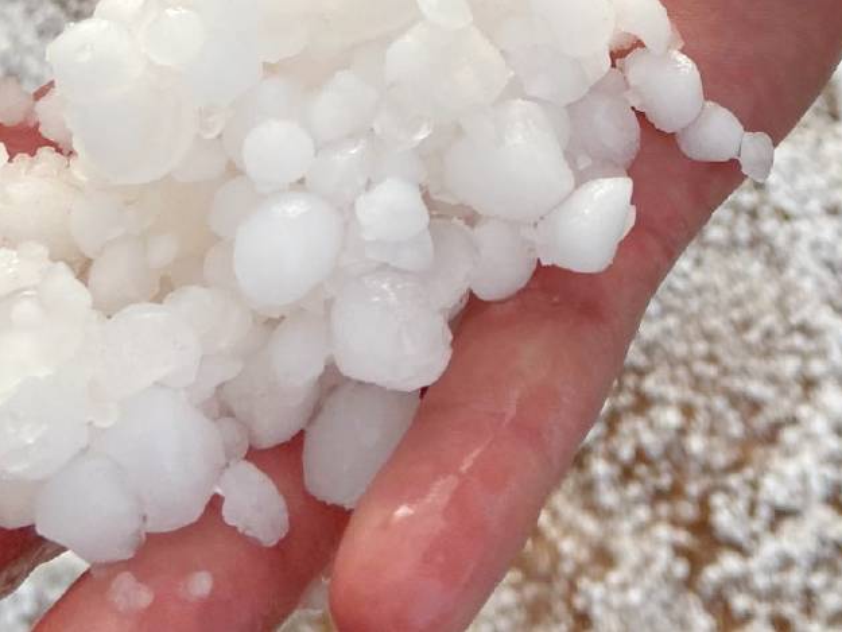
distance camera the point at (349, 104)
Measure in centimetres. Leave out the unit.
20.6
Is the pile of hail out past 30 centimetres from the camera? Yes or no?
No
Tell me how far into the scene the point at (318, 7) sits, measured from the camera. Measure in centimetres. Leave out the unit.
21.1
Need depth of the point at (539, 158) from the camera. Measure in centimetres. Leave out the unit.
20.5
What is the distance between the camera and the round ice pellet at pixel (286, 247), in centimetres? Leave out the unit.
19.9
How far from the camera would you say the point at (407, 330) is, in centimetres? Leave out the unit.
20.0
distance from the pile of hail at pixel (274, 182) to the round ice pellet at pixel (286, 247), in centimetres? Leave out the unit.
0.9
